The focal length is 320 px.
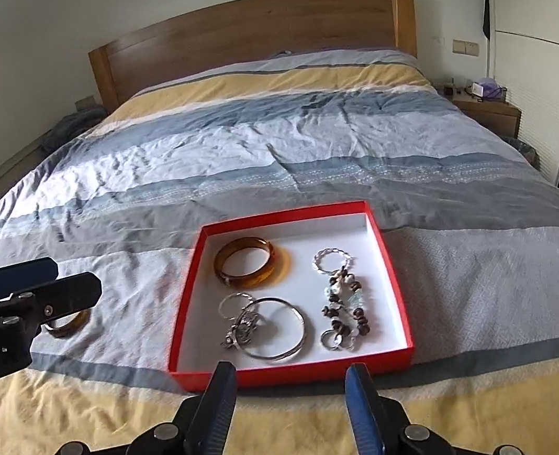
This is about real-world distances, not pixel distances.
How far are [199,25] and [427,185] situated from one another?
5.346ft

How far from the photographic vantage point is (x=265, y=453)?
0.201 metres

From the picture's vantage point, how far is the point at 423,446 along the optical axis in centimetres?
6.3

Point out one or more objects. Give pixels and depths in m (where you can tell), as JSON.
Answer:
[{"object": "red box", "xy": [284, 217], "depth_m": 0.394}, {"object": "beaded bracelet", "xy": [344, 309]}, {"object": "amber bangle", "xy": [250, 245]}, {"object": "nightstand", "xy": [488, 112], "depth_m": 1.314}, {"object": "wooden headboard", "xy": [253, 31], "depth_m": 1.518}]

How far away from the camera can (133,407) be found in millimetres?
246

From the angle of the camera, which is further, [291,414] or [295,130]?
[295,130]

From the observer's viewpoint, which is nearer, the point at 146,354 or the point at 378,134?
the point at 146,354

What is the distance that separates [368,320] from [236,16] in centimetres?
175.4

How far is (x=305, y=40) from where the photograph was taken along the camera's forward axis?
152.6cm

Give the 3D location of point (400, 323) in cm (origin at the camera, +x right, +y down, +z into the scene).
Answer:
(10.9, 8.3, 26.7)

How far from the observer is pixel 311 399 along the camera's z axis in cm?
23.3

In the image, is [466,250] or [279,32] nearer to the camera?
[466,250]

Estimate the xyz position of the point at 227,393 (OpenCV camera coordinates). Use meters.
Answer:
(-0.019, 0.057, 0.100)

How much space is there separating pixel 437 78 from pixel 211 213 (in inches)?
68.73

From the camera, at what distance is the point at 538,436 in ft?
0.499

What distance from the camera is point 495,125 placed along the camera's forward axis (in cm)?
133.2

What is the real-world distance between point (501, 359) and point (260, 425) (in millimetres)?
221

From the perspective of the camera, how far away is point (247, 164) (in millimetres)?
641
